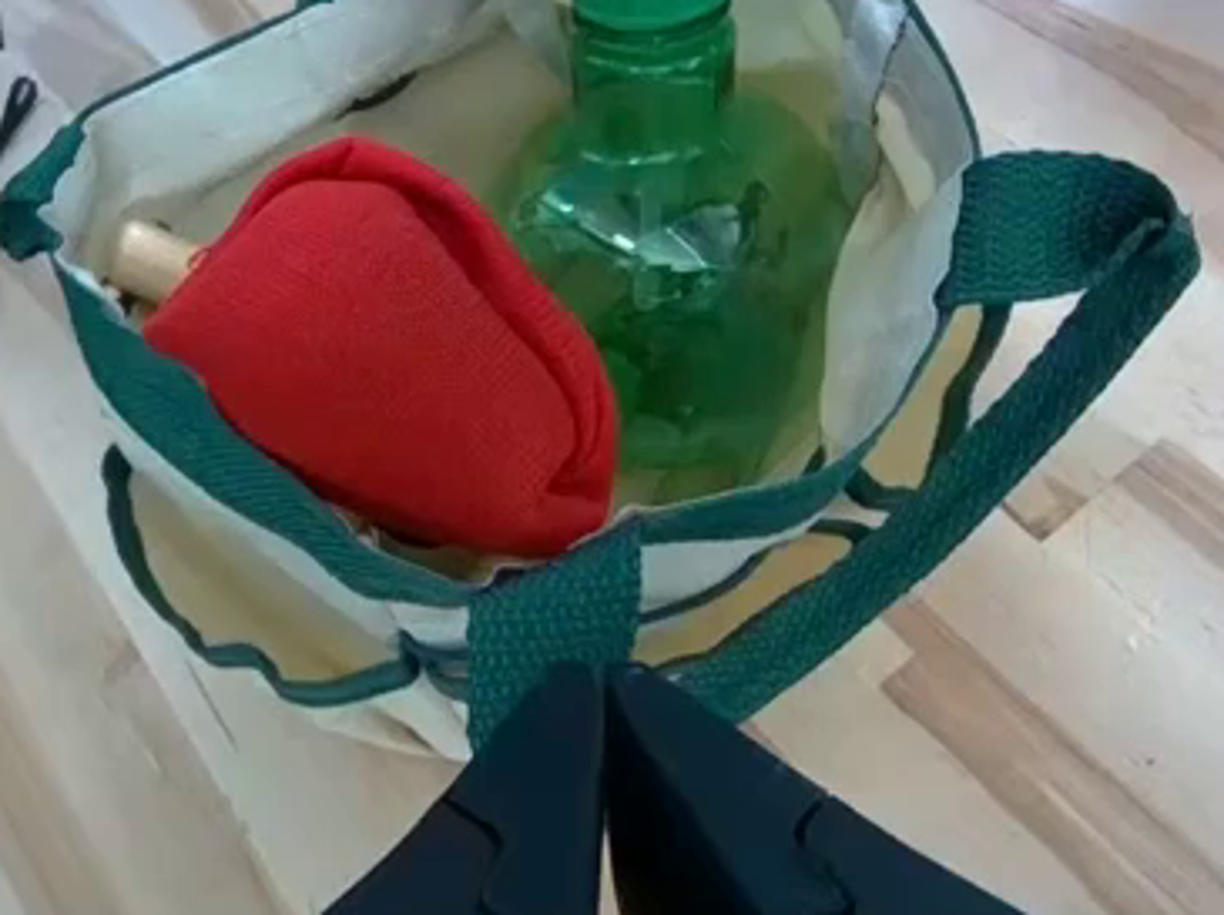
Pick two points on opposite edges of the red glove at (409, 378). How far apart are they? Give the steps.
Actual size: about 4.8 cm
Opposite edges: (318, 491), (515, 250)
Size in pixels = sqrt((515 - 318)^2 + (491 - 250)^2) = 311 px
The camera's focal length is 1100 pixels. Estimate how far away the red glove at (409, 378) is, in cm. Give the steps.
Distance = focal length * actual size / size in pixels = 1100 * 4.8 / 311 = 17.0 cm
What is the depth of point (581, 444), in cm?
16.9
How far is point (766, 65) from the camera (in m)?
0.218
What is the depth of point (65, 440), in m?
0.395
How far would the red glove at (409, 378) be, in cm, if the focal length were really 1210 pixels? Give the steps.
Distance = focal length * actual size / size in pixels = 1210 * 4.8 / 311 = 18.7 cm
